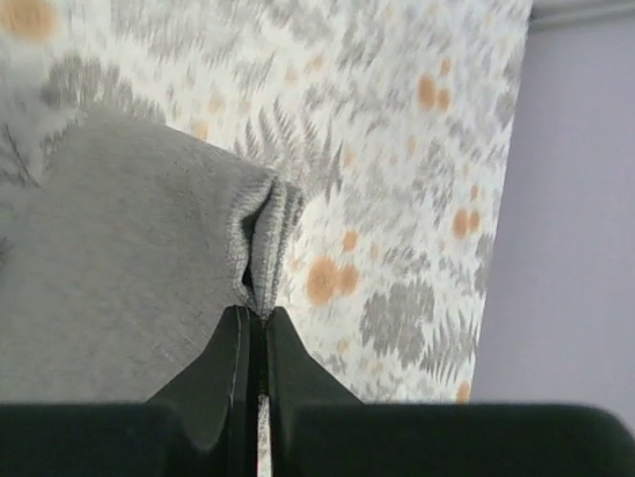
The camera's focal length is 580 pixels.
[request] Guess how far point (145, 44) is from the lens. In centimetres, please.
[reply] Point (145, 44) sits about 38.3 centimeters away.
[request] Please estimate how far point (145, 44) lies from point (76, 126). In centimetres, please.
[reply] Around 7.8 centimeters, point to point.
[request] Camera distance of point (270, 125), in centimetres?
[reply] It's 48.1 centimeters away.
[request] depth from camera for point (183, 399)
In centimetres, please.
[reply] 8.3 centimeters.
